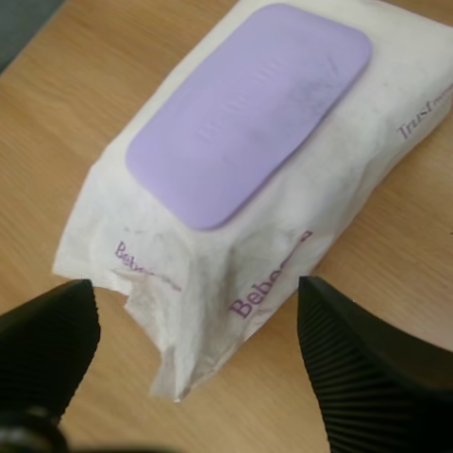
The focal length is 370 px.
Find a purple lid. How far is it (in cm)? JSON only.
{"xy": [245, 109], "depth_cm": 15.8}
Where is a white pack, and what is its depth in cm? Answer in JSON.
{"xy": [204, 288], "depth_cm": 15.0}
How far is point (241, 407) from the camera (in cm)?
19.6
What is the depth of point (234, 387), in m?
0.200
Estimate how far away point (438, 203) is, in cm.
20.0
